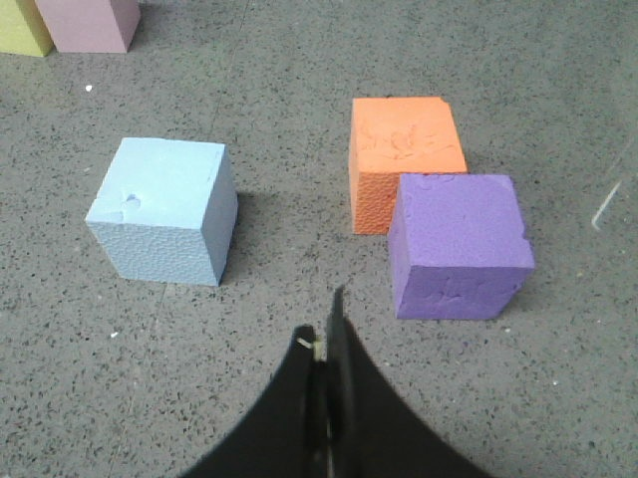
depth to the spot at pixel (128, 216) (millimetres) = 253
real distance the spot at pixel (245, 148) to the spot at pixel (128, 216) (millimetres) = 132
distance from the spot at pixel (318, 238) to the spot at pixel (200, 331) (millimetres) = 93
